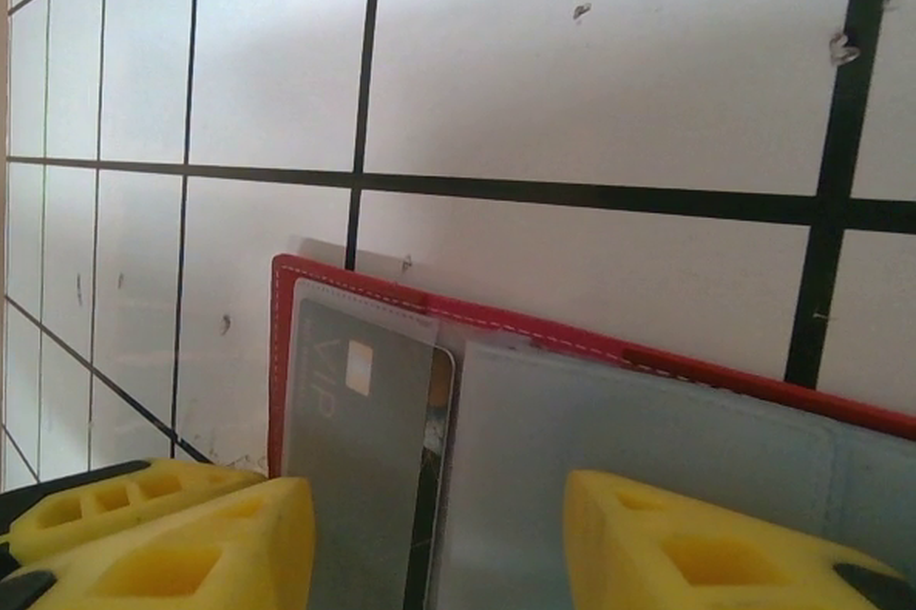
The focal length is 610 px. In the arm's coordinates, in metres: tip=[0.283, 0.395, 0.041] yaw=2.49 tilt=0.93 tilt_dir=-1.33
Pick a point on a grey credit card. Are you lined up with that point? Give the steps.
Grey credit card: at (359, 397)
Spot straight below the gripper: (523, 479)
Offset right in the picture: about -0.045 m
Offset up in the picture: about 0.011 m
Picture right, in the arm's axes = (cos(yaw), sin(yaw)) = (cos(2.49), sin(2.49)) = (-0.795, 0.606)
Picture up, in the arm's axes = (-sin(yaw), cos(yaw)) = (-0.606, -0.795)
Move = offset right * picture right + offset up * picture up = -0.045 * (-0.795, 0.606) + 0.011 * (-0.606, -0.795) = (0.029, -0.036) m
New position = tip + move = (0.283, 0.395) + (0.029, -0.036) = (0.312, 0.359) m
Distance to move = sqrt(0.029^2 + (-0.036)^2) = 0.046 m
Lined up (within 0.02 m)? 0.046 >= 0.02, so no
